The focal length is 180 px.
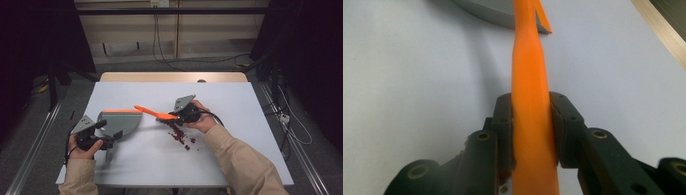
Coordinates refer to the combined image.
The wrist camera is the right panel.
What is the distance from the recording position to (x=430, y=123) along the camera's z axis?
14.4 cm

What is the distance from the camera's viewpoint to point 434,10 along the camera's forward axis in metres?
0.206

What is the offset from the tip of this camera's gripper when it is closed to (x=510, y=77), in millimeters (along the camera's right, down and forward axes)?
(-12, -27, 69)

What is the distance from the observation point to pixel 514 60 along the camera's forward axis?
0.319 feet

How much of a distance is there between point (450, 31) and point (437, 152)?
131 millimetres

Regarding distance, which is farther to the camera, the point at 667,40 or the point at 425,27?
the point at 667,40

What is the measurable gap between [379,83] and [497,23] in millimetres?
136

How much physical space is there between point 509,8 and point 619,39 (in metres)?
0.164

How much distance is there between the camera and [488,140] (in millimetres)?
67

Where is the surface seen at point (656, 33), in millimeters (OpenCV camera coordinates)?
(254, -113, 311)

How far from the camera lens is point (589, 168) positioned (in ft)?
0.212

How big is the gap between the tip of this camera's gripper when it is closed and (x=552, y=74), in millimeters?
94

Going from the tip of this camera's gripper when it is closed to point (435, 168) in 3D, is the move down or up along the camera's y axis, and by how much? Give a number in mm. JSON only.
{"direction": "down", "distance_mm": 17}

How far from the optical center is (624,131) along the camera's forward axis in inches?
7.01

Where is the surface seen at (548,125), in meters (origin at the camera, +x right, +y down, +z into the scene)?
(0.017, 0.014, 0.086)

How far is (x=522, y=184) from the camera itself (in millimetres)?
77

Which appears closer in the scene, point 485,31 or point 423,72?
point 423,72

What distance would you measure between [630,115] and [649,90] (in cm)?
5.4

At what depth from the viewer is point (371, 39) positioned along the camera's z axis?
0.560 feet

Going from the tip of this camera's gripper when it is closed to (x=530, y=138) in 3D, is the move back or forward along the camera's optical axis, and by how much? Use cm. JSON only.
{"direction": "back", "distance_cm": 3.0}

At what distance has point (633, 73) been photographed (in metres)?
0.223

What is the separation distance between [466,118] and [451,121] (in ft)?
0.040

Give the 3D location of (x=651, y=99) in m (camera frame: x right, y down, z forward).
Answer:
(0.163, 0.003, 0.207)

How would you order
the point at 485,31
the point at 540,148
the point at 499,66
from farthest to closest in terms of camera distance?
the point at 485,31 → the point at 499,66 → the point at 540,148

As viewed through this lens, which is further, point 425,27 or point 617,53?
point 617,53

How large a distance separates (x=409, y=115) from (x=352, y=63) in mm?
74

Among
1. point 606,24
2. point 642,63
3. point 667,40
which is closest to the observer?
point 642,63
